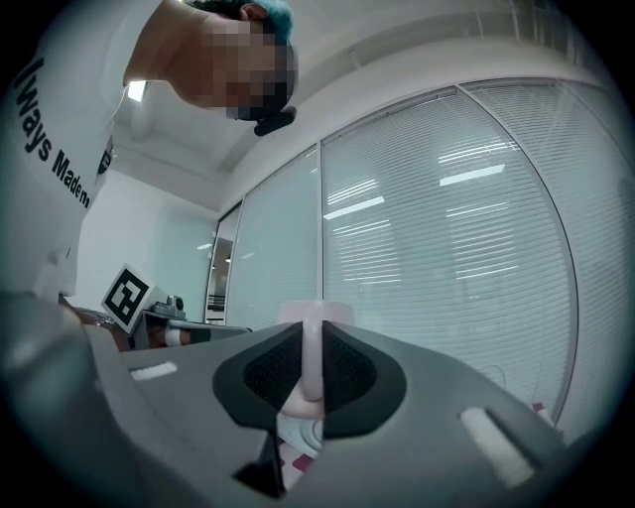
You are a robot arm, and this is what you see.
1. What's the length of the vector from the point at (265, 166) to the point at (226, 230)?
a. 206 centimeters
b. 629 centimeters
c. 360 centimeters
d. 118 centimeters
d.
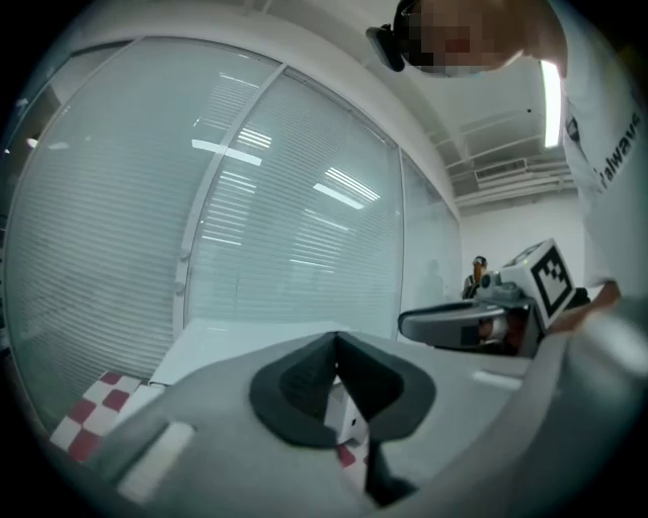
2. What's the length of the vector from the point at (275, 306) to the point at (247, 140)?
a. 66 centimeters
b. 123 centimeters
a.
